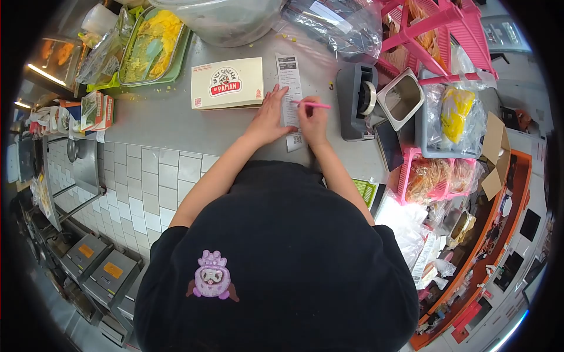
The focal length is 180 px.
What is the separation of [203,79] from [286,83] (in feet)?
0.681

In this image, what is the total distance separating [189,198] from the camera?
1.029 feet

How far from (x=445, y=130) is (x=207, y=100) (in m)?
0.709

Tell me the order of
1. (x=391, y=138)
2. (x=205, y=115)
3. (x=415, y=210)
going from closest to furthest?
(x=205, y=115) → (x=391, y=138) → (x=415, y=210)

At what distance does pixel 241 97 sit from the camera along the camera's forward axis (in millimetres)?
361

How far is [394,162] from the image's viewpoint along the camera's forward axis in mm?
519

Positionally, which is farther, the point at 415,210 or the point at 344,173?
the point at 415,210

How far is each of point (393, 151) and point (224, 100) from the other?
0.522m

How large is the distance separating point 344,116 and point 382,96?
4.72 inches

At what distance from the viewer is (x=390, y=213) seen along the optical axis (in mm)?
526

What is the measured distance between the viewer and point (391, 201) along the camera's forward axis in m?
0.517

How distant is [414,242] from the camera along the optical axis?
1.652 feet

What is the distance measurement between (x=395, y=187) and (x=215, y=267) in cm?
61.2

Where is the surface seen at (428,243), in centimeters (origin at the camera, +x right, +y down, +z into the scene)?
(56.5, 26.3, 49.8)

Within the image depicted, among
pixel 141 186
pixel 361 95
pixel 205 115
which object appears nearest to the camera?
pixel 361 95

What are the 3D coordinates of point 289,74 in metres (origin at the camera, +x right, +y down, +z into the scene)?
(0.014, -0.263, 0.415)

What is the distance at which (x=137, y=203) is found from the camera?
1194 millimetres

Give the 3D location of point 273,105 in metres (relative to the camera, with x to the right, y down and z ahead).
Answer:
(-0.025, -0.163, 0.397)

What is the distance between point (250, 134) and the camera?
382 mm

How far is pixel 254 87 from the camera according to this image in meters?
0.359

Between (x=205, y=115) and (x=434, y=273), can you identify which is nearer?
(x=205, y=115)

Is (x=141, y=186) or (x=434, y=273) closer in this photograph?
(x=434, y=273)

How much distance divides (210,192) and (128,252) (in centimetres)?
197.1
